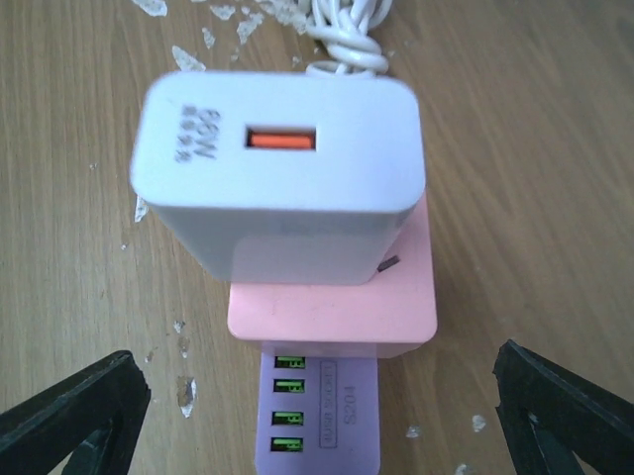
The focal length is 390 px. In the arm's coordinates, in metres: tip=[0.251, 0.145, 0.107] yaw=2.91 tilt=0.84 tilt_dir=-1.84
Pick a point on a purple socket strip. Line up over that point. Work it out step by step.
Purple socket strip: at (322, 416)
Spot straight below the gripper: (314, 380)
Offset right in the picture ≈ 0.003 m
Offset up in the picture ≈ -0.014 m
Picture right, in the arm's axes = (cos(yaw), sin(yaw)) = (cos(2.91), sin(2.91)) = (-0.973, 0.230)
Picture up, in the arm's axes = (-sin(yaw), cos(yaw)) = (-0.230, -0.973)
Move = offset right · picture right + offset up · picture up = 0.003 · (-0.973, 0.230) + (-0.014) · (-0.230, -0.973) = (0.000, 0.014) m
New position = tip + move = (0.251, 0.145) + (0.000, 0.014) = (0.251, 0.159) m
Distance to move = √(0.000² + 0.014²) = 0.014 m
Lined up already (within 0.02 m)? 0.014 < 0.02, so yes
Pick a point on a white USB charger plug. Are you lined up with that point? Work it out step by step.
White USB charger plug: at (281, 188)
Spot straight below the gripper: (314, 380)
Offset right in the picture ≈ -0.008 m
Offset up in the picture ≈ 0.027 m
Picture right, in the arm's axes = (cos(yaw), sin(yaw)) = (cos(2.91), sin(2.91)) = (-0.973, 0.230)
Picture up, in the arm's axes = (-sin(yaw), cos(yaw)) = (-0.230, -0.973)
Move = offset right · picture right + offset up · picture up = -0.008 · (-0.973, 0.230) + 0.027 · (-0.230, -0.973) = (0.002, -0.028) m
New position = tip + move = (0.251, 0.145) + (0.002, -0.028) = (0.253, 0.117) m
Distance to move = √(0.002² + (-0.028)²) = 0.028 m
Lined up (within 0.02 m)? 0.028 ≥ 0.02, so no
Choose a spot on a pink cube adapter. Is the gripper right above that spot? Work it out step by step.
Pink cube adapter: at (333, 311)
Spot straight below the gripper: (314, 380)
Offset right in the picture ≈ 0.003 m
Offset up in the picture ≈ 0.016 m
Picture right, in the arm's axes = (cos(yaw), sin(yaw)) = (cos(2.91), sin(2.91)) = (-0.973, 0.230)
Picture up, in the arm's axes = (-sin(yaw), cos(yaw)) = (-0.230, -0.973)
Move = offset right · picture right + offset up · picture up = 0.003 · (-0.973, 0.230) + 0.016 · (-0.230, -0.973) = (-0.007, -0.015) m
New position = tip + move = (0.251, 0.145) + (-0.007, -0.015) = (0.244, 0.130) m
Distance to move = √((-0.007)² + (-0.015)²) = 0.017 m
Lined up (within 0.02 m)? 0.017 < 0.02, so yes
